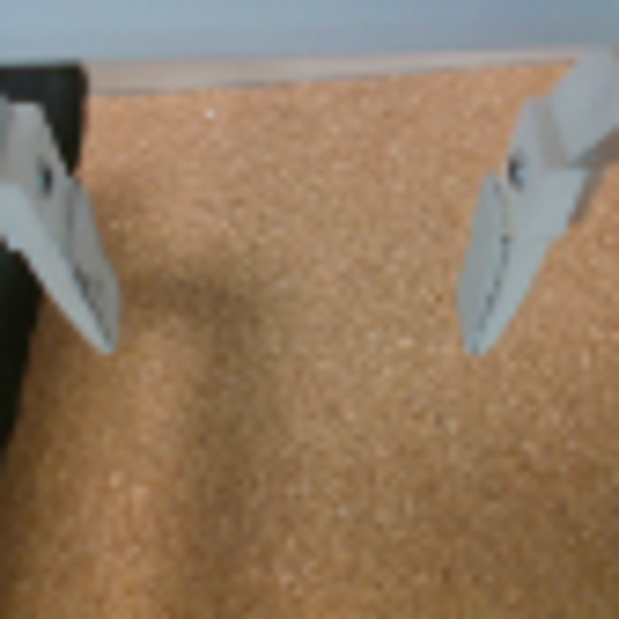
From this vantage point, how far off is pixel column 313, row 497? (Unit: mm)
343
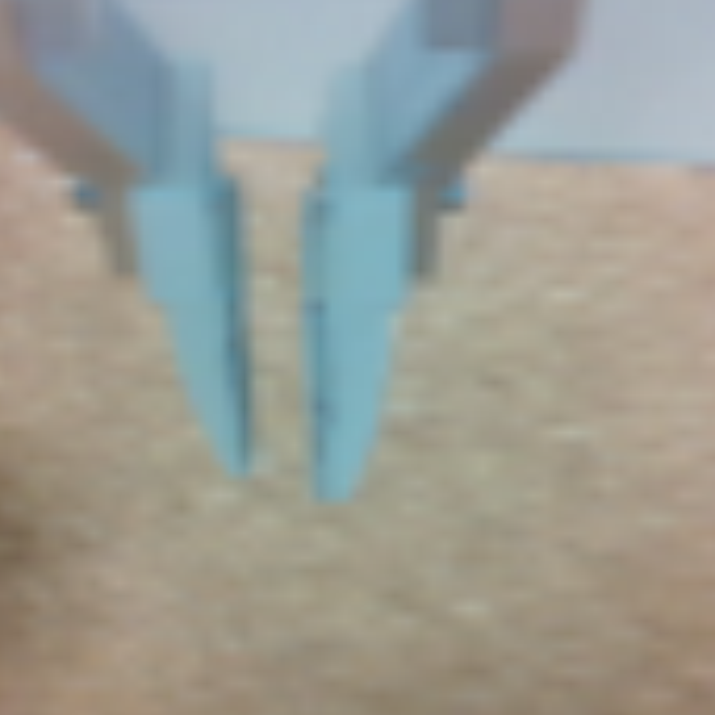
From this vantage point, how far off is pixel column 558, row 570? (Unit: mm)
334
